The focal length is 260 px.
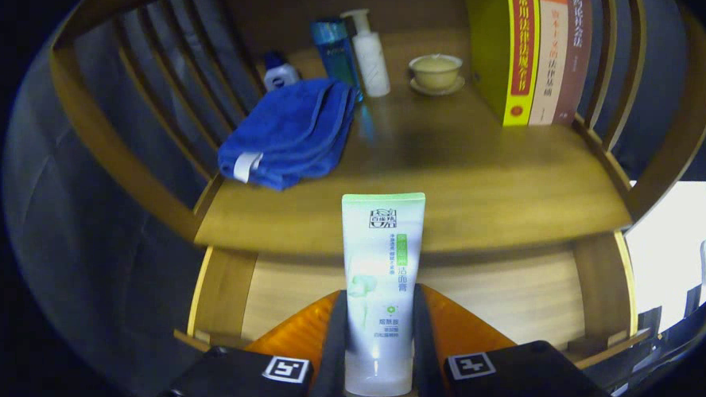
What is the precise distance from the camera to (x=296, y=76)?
0.43 meters

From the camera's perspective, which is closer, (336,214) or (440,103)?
(336,214)

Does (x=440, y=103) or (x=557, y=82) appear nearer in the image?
(x=557, y=82)

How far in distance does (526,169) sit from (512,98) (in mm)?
108

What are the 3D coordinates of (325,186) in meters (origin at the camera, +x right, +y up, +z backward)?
(-0.035, 0.017, -0.332)

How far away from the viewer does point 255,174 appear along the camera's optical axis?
33.5cm

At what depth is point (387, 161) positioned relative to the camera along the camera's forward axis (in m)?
0.33

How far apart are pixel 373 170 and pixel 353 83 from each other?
20.9 cm

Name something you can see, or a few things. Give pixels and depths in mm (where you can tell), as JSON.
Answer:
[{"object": "folded blue towel", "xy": [289, 131], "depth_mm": 333}, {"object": "wooden countertop", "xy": [467, 188]}, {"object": "saucer", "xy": [438, 90], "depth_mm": 378}, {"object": "small bottle", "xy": [279, 74], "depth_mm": 408}, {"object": "white pump bottle", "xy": [370, 56], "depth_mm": 372}, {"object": "blue tube", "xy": [333, 53], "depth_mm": 363}]

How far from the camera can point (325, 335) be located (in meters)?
0.09

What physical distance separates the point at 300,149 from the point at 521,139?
296 mm

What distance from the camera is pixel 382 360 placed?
4.31 inches

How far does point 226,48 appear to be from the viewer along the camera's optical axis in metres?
0.32

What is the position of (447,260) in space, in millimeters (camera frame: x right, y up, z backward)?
(115, -89, -299)

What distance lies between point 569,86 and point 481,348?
1.188ft

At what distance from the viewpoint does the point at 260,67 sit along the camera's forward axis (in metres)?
0.40

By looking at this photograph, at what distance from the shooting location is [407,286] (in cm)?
11.6

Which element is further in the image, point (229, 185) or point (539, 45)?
point (229, 185)
